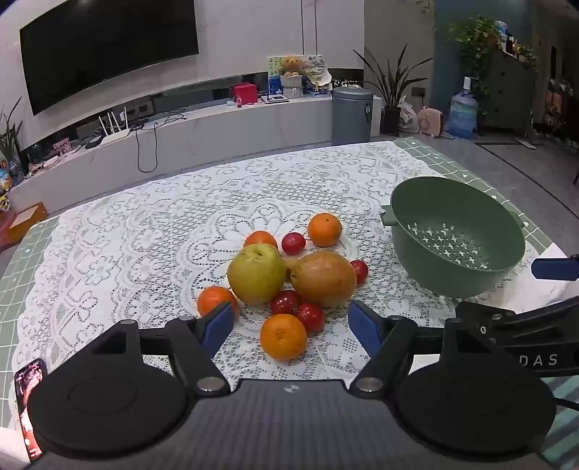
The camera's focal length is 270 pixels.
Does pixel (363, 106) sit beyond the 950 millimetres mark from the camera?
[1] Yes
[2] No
[1]

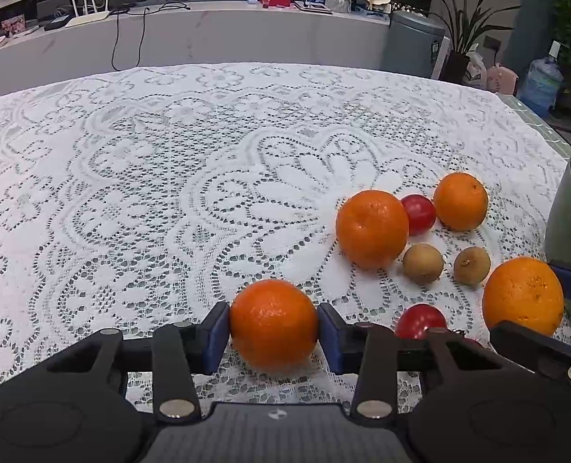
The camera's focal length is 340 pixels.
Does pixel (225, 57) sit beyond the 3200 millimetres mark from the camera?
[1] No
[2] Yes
[1]

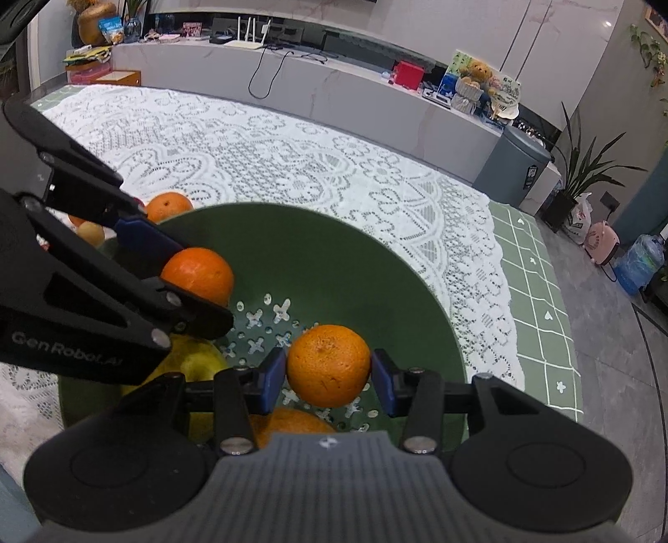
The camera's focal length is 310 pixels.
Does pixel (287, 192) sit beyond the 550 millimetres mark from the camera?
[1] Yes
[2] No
[2]

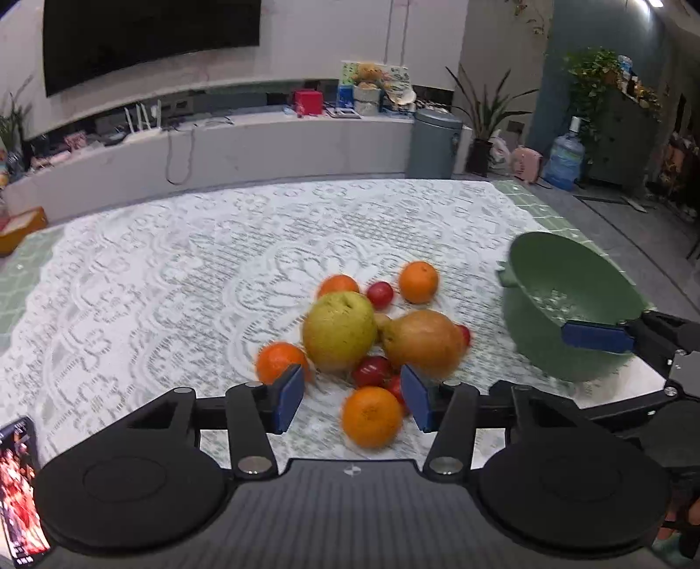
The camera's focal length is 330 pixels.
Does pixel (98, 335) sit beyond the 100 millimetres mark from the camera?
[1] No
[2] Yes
[2]

